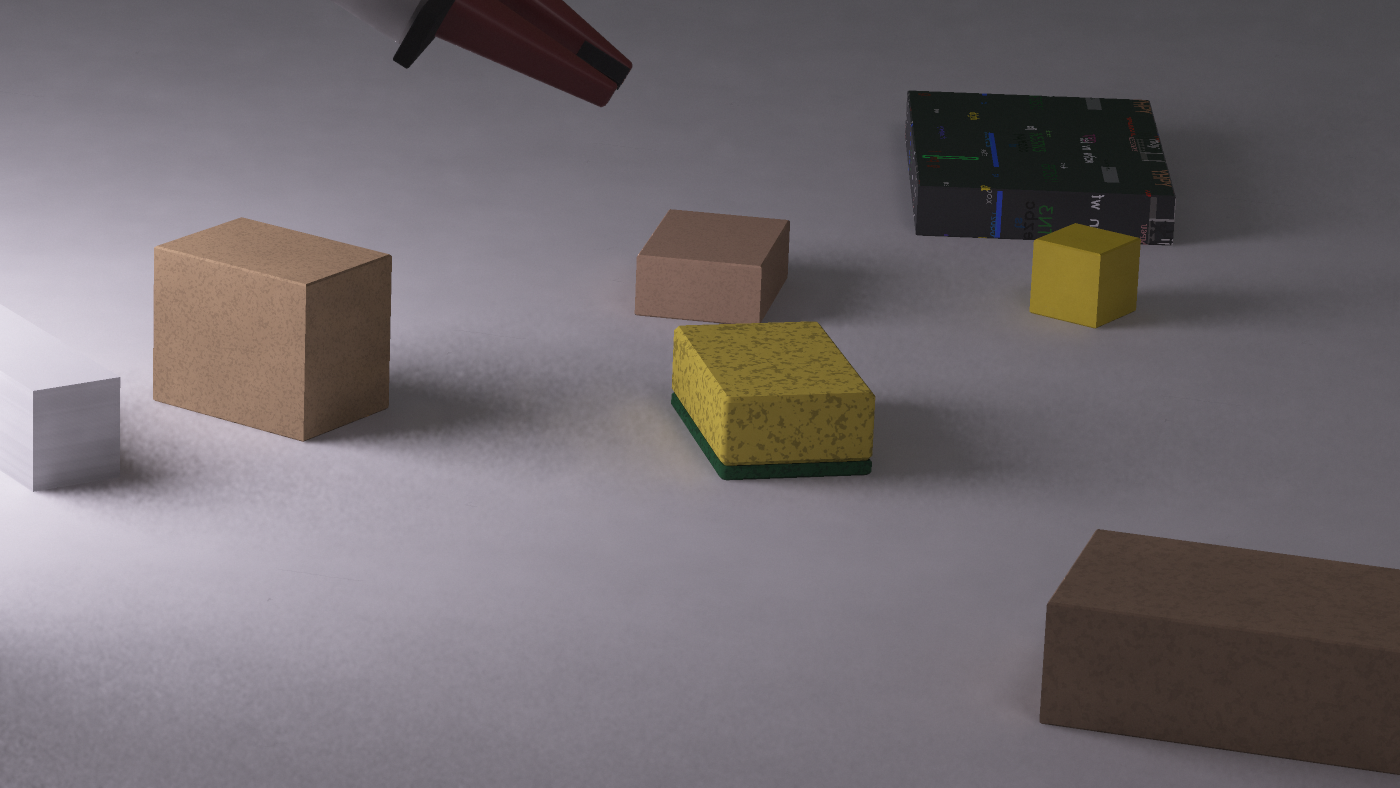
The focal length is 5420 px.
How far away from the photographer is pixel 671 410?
2.282m

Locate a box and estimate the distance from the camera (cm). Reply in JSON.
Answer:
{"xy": [1036, 166], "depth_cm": 256.8}

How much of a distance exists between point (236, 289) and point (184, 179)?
1.188ft

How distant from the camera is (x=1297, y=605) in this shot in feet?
6.412

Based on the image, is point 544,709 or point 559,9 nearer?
point 559,9

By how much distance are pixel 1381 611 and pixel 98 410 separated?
53.3cm

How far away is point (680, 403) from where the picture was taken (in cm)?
227.3

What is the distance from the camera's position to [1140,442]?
226.6 centimetres

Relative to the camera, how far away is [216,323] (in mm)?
2235

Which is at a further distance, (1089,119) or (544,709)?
(1089,119)

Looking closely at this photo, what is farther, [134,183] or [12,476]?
[134,183]

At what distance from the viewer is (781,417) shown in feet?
7.205

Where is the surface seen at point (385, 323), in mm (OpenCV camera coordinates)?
(-131, -29, 2254)

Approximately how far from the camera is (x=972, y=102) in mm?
2672

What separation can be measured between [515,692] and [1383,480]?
442 millimetres

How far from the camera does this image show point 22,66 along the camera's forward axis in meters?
2.758

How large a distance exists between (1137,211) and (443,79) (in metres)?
0.416

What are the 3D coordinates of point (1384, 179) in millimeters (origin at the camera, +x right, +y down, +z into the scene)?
(336, -105, 2659)
